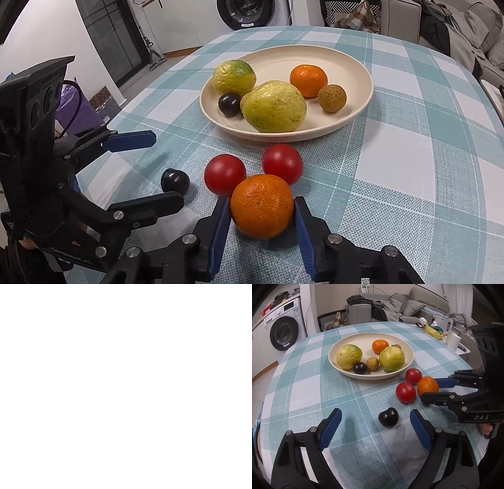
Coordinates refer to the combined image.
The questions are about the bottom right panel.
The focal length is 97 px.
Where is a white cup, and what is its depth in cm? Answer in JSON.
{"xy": [453, 341], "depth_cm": 45.7}
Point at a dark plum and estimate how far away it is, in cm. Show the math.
Location: (388, 417)
Endpoints: (380, 423), (398, 413)
Size in the image = sqrt((398 - 380)**2 + (423 - 413)**2) = 21 px
True size ~ 2.5 cm
Depth = focal length * true size / size in the image = 97 * 2.5 / 21 = 11.5 cm
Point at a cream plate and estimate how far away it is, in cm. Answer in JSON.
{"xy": [349, 373], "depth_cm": 14.9}
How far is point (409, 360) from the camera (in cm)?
19.5
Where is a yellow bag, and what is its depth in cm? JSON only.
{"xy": [434, 331], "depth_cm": 56.4}
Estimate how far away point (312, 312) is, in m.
0.761
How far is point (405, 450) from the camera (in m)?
0.099
